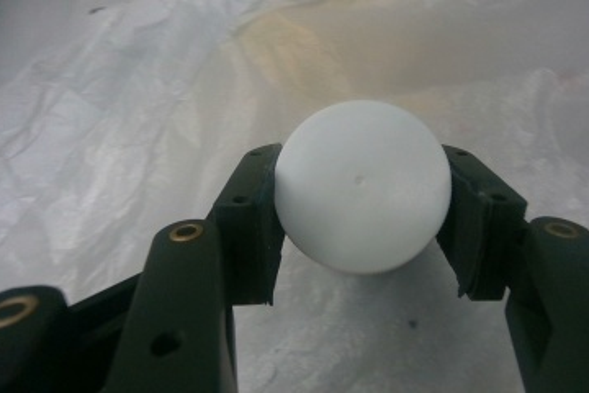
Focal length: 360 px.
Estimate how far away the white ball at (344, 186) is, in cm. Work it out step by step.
Actual span ~ 4.3 cm
Endpoints: (275, 186), (450, 186)
Span in the image = 450 - 275 = 175 px
Depth = focal length * actual span / span in the image = 360 * 4.3 / 175 = 8.8 cm
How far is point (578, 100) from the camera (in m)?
0.141
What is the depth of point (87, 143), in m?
0.209
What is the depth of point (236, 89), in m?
0.198
